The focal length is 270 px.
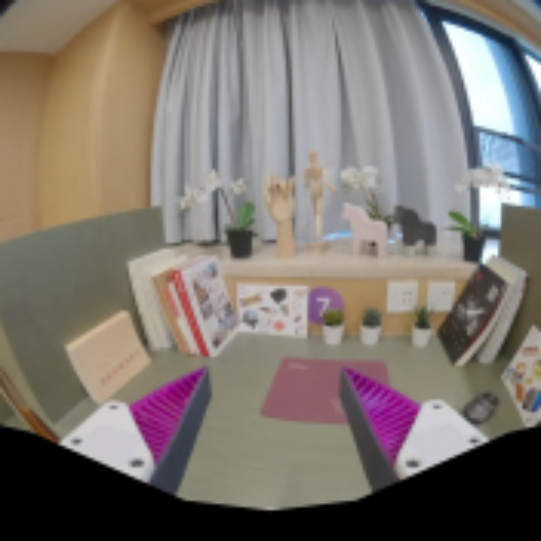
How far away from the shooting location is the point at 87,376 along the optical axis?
48.0 cm

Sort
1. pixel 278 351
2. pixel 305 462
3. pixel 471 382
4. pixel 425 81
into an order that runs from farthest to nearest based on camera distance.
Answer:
pixel 425 81, pixel 278 351, pixel 471 382, pixel 305 462

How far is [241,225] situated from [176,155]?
0.572m

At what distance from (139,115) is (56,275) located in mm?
909

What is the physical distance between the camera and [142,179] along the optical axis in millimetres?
1081

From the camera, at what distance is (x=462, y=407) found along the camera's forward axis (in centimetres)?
38.7

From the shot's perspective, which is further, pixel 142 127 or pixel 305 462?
pixel 142 127

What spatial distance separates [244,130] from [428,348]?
1.100 meters

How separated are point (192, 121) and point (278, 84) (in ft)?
1.317

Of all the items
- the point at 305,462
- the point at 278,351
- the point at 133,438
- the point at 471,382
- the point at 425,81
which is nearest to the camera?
the point at 133,438

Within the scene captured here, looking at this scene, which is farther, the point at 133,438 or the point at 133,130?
the point at 133,130

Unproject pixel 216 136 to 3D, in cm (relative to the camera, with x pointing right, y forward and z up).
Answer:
(-23.1, 103.5, 57.1)

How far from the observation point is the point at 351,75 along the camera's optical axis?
2.867 ft

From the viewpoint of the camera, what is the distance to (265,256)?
83.6 centimetres

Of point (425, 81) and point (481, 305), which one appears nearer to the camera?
point (481, 305)

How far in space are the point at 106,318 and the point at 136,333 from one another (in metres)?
0.132

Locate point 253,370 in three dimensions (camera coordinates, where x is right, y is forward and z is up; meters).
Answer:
(-0.041, 0.628, -0.244)

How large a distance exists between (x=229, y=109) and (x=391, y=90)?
0.704 meters

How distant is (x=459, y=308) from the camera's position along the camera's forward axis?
0.606 metres

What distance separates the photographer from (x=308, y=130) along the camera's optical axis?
3.215 feet

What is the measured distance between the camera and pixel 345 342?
2.333 feet

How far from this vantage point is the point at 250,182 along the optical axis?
111.6 cm

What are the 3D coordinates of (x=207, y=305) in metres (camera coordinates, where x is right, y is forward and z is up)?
(-0.168, 0.702, -0.094)
